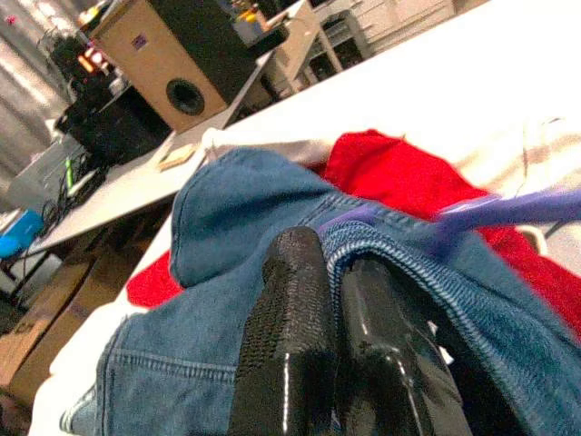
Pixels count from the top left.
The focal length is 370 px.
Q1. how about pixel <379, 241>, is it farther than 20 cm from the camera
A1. No.

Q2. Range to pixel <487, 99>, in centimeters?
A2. 41.6 cm.

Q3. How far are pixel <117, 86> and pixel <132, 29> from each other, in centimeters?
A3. 25.1 cm.

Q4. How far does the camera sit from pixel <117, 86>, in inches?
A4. 42.8 in.

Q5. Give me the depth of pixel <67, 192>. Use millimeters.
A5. 1201 mm.

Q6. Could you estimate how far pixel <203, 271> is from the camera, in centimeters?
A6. 30.3 cm.

